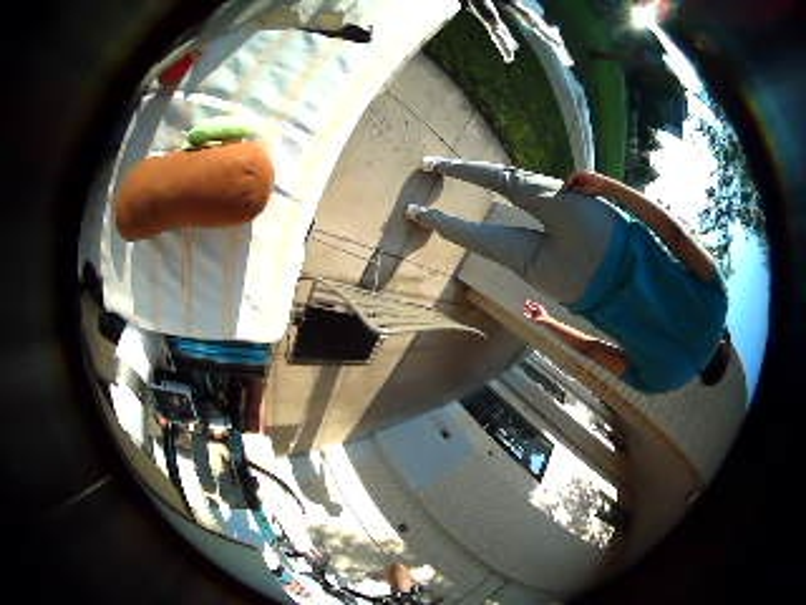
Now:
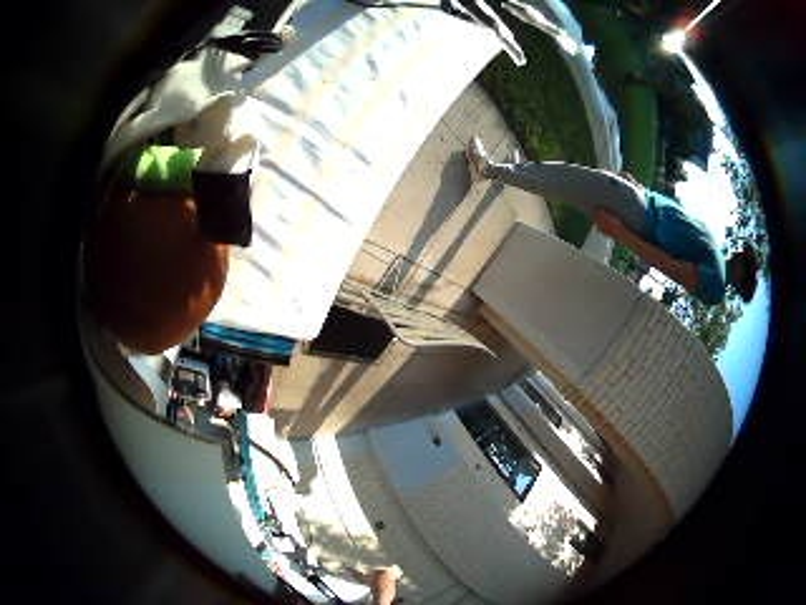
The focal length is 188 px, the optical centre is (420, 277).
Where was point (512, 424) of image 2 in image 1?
[517, 406]
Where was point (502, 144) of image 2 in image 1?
[469, 125]
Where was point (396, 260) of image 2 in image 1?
[374, 255]
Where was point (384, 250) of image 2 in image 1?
[361, 247]
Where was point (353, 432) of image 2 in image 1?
[360, 438]
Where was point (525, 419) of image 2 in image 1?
[529, 399]
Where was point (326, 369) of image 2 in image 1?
[320, 377]
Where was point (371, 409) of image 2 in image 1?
[373, 412]
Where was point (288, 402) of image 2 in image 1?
[286, 417]
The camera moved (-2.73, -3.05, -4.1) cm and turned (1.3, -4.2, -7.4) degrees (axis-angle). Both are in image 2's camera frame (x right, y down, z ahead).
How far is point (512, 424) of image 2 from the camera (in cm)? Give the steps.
Same point in image 1: (517, 406)
Lens distortion: too large to triangulate
Depth by eye ≈ 384.2 cm
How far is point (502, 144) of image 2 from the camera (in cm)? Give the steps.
Same point in image 1: (469, 125)
Lens distortion: too large to triangulate
Depth by eye ≈ 109.2 cm
